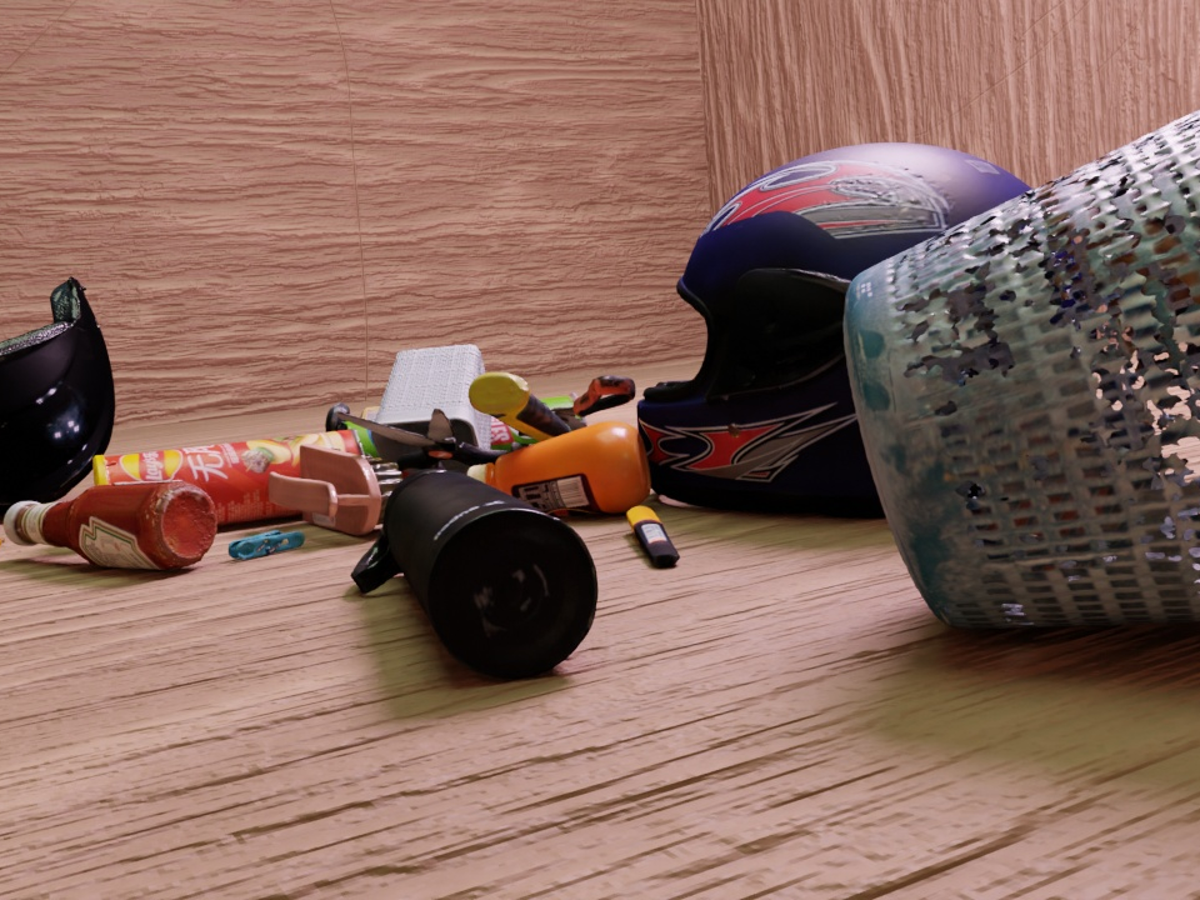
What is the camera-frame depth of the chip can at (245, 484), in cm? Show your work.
Edges: (92, 478), (363, 451)
Actual span parallel to the image plane ~ 22.5 cm
Span in pixels = sqrt((363 - 92)**2 + (478 - 451)**2) = 272 px
Focal length ~ 1150 px
Depth = focal length * actual span / span in pixels = 1150 * 22.5 / 272 = 95.1 cm
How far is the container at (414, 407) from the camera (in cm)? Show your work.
Edges: (374, 418), (493, 419)
Actual span parallel to the image plane ~ 10.6 cm
Span in pixels = sqrt((493 - 374)**2 + (419 - 418)**2) = 119 px
Depth = focal length * actual span / span in pixels = 1150 * 10.6 / 119 = 102.4 cm
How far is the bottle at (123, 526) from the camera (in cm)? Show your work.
Edges: (3, 526), (217, 526)
Actual span parallel to the image plane ~ 15.2 cm
Span in pixels = 217 - 3 = 214 px
Depth = focal length * actual span / span in pixels = 1150 * 15.2 / 214 = 81.7 cm
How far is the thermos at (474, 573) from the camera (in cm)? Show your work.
Edges: (382, 521), (592, 626)
Actual span parallel to the image plane ~ 11.5 cm
Span in pixels = sqrt((592 - 382)**2 + (626 - 521)**2) = 235 px
Depth = focal length * actual span / span in pixels = 1150 * 11.5 / 235 = 56.3 cm
